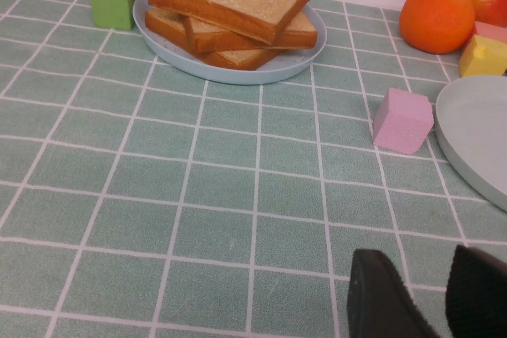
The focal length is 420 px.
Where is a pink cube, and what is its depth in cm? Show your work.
Location: (403, 121)
Edge pixels: (395, 151), (411, 92)
Size in the image = √((411 - 395)² + (151 - 92)²) = 61 px
True size ≈ 4.7 cm
Depth = focal length × true size / size in the image = 420 × 4.7 / 61 = 32.4 cm
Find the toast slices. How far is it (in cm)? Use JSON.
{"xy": [233, 28], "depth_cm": 35.4}
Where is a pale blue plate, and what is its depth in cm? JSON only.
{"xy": [242, 78], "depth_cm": 36.3}
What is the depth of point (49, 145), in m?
0.285
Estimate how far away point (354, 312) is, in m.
0.105
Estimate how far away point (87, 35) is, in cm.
38.7
